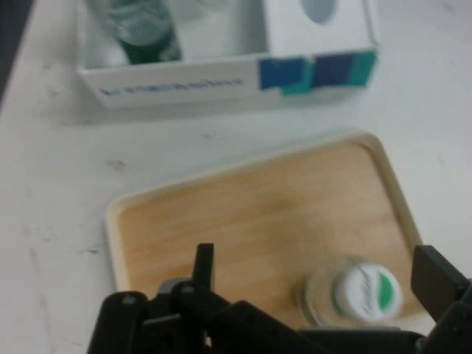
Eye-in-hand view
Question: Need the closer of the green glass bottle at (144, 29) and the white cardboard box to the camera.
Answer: the green glass bottle

